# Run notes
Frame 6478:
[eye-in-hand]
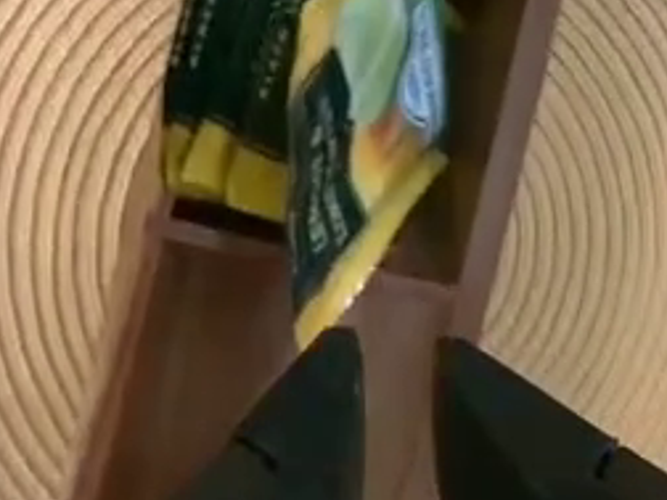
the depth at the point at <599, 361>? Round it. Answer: 25 centimeters
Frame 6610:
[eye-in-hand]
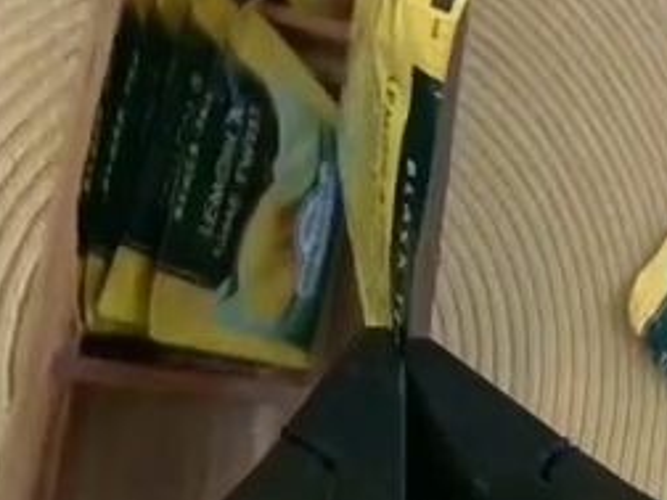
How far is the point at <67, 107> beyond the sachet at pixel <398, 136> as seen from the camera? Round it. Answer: 10 centimeters
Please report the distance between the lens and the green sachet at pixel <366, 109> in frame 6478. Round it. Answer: 16 centimeters
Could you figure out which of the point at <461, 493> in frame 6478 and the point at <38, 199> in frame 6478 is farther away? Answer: the point at <38, 199> in frame 6478
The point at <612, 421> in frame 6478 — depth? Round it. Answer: 25 centimeters
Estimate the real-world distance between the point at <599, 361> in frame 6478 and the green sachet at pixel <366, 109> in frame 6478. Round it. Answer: 13 centimeters
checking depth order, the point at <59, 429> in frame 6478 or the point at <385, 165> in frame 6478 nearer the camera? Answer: the point at <385, 165> in frame 6478
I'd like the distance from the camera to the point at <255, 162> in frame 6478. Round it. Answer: 16 centimeters
